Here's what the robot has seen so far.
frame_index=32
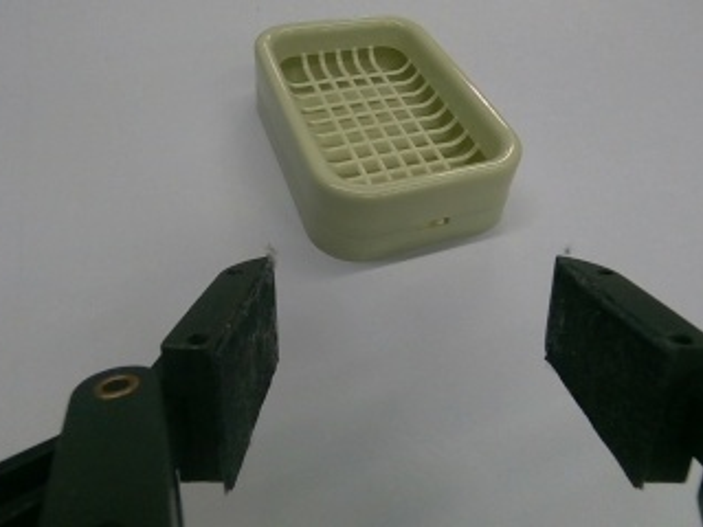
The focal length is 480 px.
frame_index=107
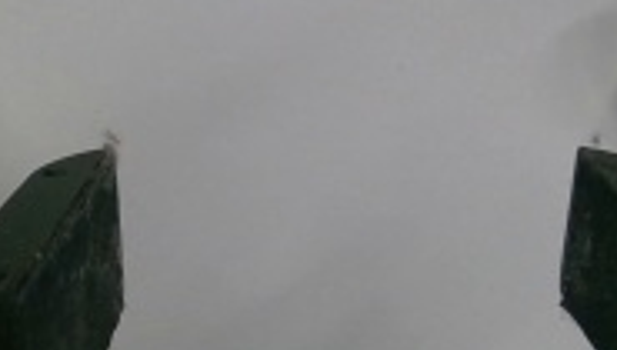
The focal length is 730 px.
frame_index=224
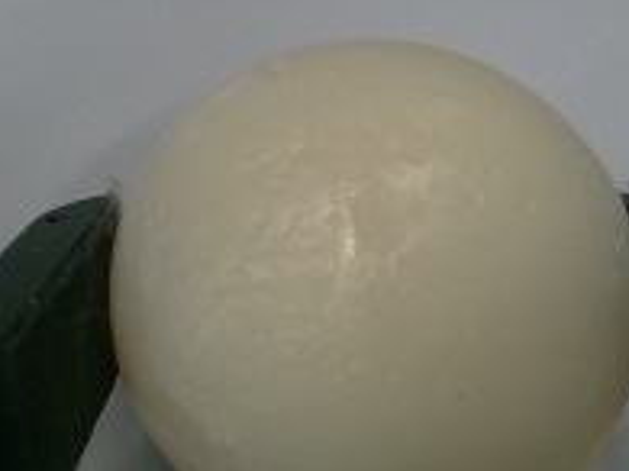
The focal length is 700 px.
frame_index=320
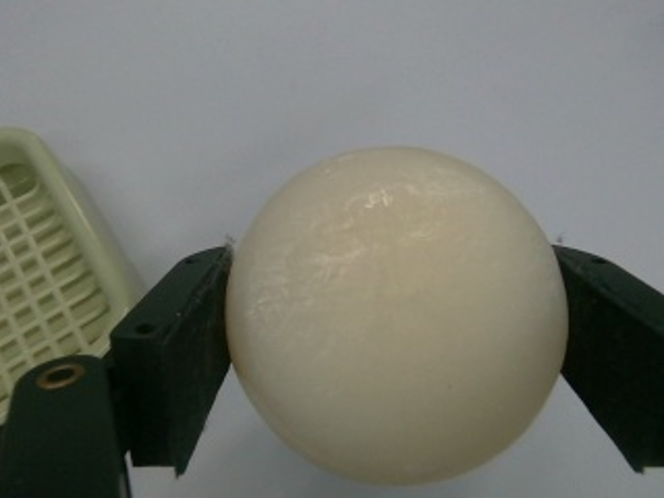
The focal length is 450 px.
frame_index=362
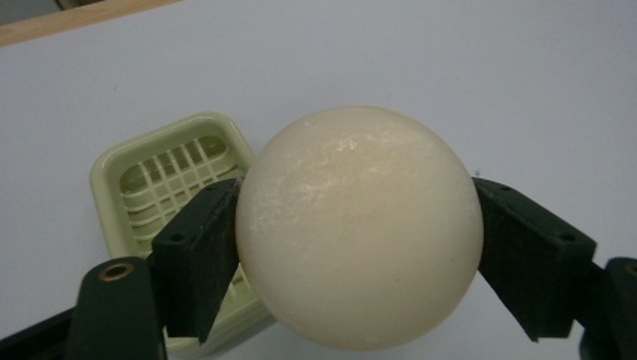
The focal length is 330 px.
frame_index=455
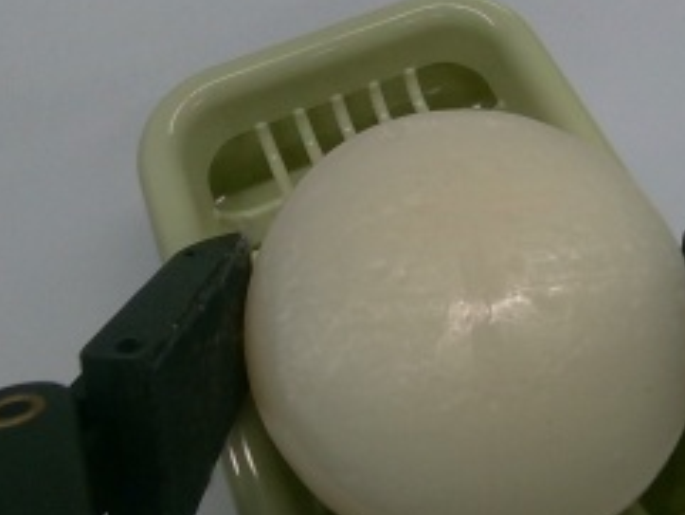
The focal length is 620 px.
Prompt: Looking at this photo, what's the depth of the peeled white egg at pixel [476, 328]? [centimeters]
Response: 7.3

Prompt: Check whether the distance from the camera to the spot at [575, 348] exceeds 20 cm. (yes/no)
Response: No

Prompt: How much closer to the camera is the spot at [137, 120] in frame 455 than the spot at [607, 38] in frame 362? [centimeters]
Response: 14.3

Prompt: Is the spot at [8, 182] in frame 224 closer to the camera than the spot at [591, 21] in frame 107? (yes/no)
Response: Yes

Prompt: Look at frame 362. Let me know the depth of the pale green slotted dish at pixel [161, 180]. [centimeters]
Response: 19.4

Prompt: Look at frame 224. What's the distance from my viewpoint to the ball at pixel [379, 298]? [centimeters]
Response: 7.2

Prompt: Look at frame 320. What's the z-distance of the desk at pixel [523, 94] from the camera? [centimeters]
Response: 24.7

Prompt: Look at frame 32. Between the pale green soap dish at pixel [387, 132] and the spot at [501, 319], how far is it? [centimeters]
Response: 9.6

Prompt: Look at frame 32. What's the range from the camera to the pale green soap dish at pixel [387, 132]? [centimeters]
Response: 21.1

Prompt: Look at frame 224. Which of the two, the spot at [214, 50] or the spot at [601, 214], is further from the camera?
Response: spot at [214, 50]

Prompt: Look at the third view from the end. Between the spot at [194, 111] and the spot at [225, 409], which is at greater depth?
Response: spot at [194, 111]

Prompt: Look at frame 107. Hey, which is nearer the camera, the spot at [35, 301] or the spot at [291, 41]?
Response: spot at [35, 301]

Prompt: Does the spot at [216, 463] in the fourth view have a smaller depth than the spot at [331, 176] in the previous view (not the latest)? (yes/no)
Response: No

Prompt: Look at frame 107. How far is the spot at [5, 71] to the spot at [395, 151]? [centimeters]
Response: 11.4

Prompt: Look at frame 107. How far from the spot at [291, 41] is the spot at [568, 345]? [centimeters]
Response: 11.4

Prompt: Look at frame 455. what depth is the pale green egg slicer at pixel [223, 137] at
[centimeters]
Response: 13.1

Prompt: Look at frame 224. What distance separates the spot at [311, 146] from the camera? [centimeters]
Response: 7.8

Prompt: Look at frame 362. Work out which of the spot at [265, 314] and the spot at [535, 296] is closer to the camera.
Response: spot at [535, 296]

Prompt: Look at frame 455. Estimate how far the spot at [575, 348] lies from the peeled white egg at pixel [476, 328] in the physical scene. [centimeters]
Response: 1.2

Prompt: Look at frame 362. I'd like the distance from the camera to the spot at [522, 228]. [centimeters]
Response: 7.4

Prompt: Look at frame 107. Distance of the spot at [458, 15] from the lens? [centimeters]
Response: 23.1

